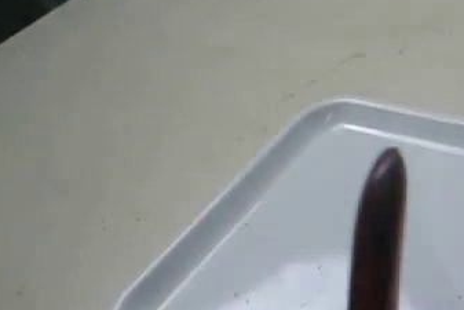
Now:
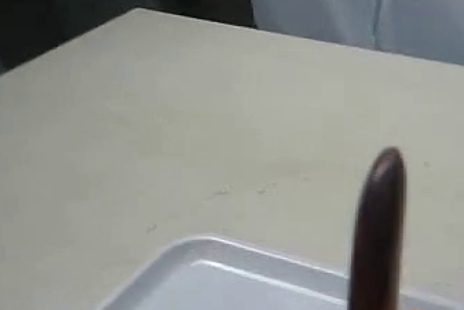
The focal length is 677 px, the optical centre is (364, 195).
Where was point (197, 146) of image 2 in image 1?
[329, 10]
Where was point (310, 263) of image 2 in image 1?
out of view
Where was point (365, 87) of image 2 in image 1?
out of view
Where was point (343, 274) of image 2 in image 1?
out of view
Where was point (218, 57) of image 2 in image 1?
out of view
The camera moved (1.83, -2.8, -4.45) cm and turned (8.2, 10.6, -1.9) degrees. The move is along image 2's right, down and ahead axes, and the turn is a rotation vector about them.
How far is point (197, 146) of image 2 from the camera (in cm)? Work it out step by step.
In image 1: (329, 10)
Lens distortion: small
With the camera's turn undone = (329, 10) rotated by (-8.2, -10.6, 1.9) degrees = (208, 105)
Parallax in y = 105 − 146 = -41 px
Pixels from centre = 105 − 195 = -90 px
Depth = (focal length × move down − pixels from centre × move ahead) ÷ parallax = (677 × (-2.8) − (-90) × (-4.45)) ÷ (-41) = (-1895.6 − 400.5) ÷ (-41) = -2296.1 ÷ (-41) = 56.0 cm
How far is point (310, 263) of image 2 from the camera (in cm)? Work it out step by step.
In image 1: out of view, so can't triangulate
Estimated depth ≈ 40.9 cm
